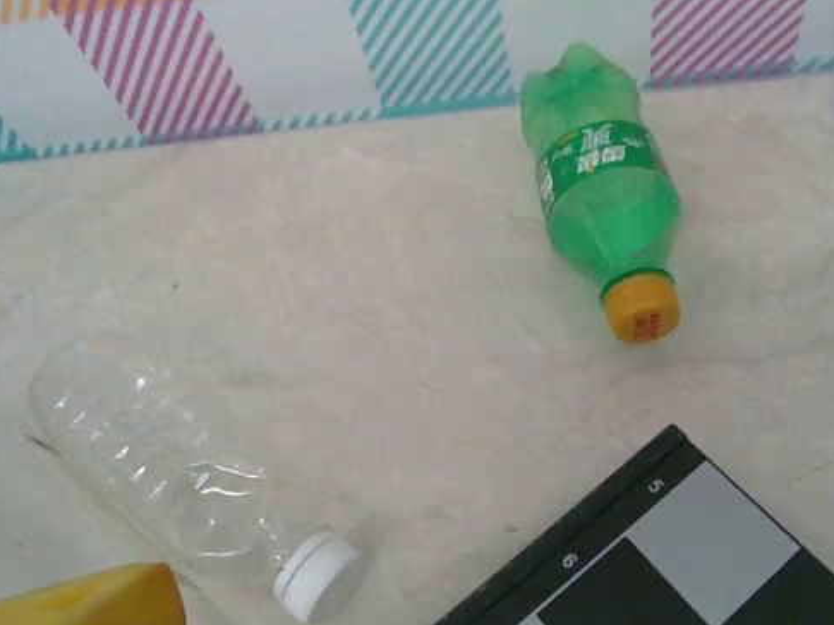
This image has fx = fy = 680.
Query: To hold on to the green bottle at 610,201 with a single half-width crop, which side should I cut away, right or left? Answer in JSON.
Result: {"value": "left"}
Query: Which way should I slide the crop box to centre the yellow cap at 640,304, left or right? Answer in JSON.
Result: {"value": "right"}
